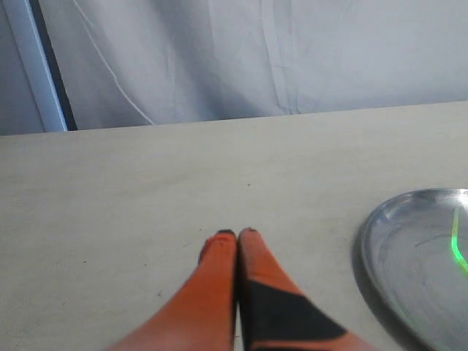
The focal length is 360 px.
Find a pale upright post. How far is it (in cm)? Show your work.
Pixel: (40, 66)
Edges: (24, 68), (47, 61)
Size in the image = √((47 − 24)² + (68 − 61)²) = 24 px
Actual size ≈ 4.1 cm
Depth = focal length × actual size ÷ size in the image = 360 × 4.1 ÷ 24 = 61.5 cm
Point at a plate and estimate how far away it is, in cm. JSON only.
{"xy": [402, 249], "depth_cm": 36.7}
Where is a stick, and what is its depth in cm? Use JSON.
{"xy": [454, 243], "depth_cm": 37.4}
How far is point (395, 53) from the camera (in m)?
0.683
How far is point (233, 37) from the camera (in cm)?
64.5
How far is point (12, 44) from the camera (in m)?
0.616
